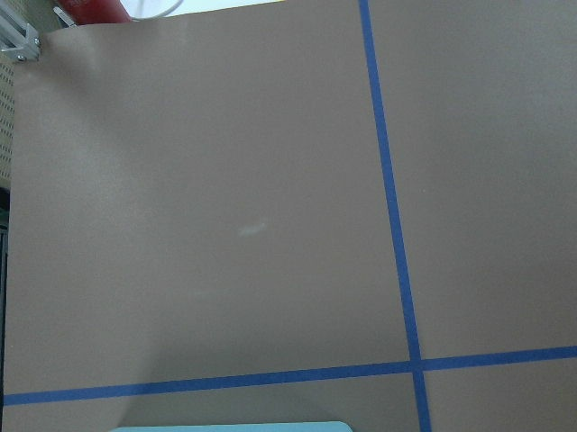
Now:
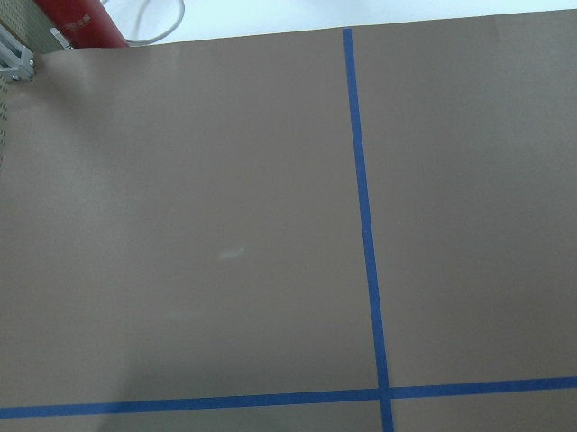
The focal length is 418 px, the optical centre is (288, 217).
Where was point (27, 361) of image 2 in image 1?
[50, 345]
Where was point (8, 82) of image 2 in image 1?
[14, 62]
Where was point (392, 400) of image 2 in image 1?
[424, 372]
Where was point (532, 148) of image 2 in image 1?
[561, 108]
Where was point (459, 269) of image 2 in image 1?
[489, 236]
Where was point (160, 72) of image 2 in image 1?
[169, 46]
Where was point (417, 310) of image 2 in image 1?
[447, 280]
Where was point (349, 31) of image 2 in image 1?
out of view
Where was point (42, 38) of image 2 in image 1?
[46, 16]
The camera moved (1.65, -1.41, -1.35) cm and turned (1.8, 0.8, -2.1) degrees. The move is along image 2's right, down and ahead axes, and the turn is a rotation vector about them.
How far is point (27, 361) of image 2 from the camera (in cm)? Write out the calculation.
Same point in image 1: (50, 345)
Lens distortion: small
Without the rotation = (50, 345) rotated by (-1.8, -0.8, 2.1) degrees = (35, 352)
Disparity in y = 352 - 361 = -9 px, too small to triangulate
Depth by eye ~ 42.5 cm
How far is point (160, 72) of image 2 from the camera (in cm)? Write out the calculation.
Same point in image 1: (169, 46)
Lens distortion: small
Without the rotation = (169, 46) rotated by (-1.8, -0.8, 2.1) degrees = (170, 56)
Disparity in y = 56 - 72 = -16 px
Pixels from centre = 56 - 217 = -161 px
Depth = (focal length * move down - pixels from centre * move ahead) / disparity = (418 * (-1.41) - (-161) * (-1.35)) / (-16) = (-589.38 - 217.35) / (-16) = -806.73 / (-16) = 50.4 cm
